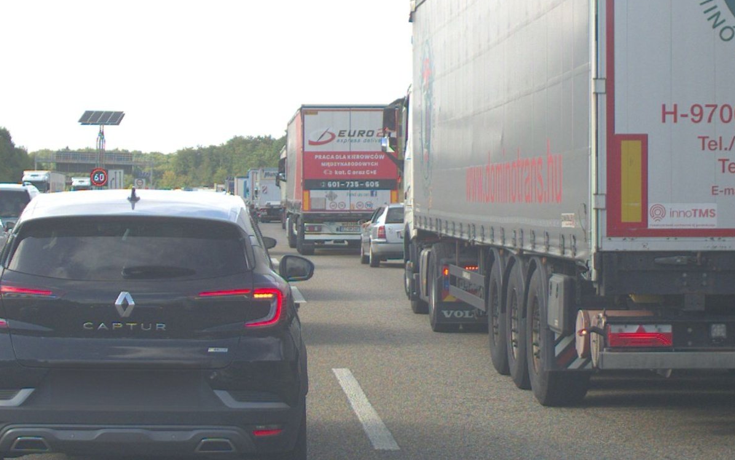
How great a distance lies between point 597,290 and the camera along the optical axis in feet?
47.2

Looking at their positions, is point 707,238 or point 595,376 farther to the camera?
point 595,376

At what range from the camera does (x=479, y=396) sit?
16.5 metres

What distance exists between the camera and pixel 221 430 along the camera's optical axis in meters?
9.84

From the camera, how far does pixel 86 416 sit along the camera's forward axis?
9.79 meters

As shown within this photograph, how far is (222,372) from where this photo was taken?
32.5ft

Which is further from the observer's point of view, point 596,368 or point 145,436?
point 596,368

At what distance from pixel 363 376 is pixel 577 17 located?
5416 mm

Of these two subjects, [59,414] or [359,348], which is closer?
[59,414]

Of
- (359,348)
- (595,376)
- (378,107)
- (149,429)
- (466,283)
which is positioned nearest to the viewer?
(149,429)

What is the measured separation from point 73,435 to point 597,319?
546 centimetres

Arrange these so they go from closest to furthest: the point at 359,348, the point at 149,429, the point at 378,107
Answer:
the point at 149,429 < the point at 359,348 < the point at 378,107

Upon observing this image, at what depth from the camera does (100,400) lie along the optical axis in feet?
32.3

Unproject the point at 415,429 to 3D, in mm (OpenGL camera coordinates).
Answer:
(320, -1320, -14046)

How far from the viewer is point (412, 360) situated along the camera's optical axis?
64.9ft

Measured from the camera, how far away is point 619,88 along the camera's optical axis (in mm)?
12555

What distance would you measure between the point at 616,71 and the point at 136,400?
4086mm

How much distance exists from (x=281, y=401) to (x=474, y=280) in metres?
13.4

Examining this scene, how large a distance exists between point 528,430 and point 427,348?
7.29m

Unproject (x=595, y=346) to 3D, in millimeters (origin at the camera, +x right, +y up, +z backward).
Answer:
(1609, -818, -14966)

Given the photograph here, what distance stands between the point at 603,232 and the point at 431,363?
678 cm

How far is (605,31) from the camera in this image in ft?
41.7

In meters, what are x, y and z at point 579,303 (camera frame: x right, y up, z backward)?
(1.44, -0.50, -14.42)
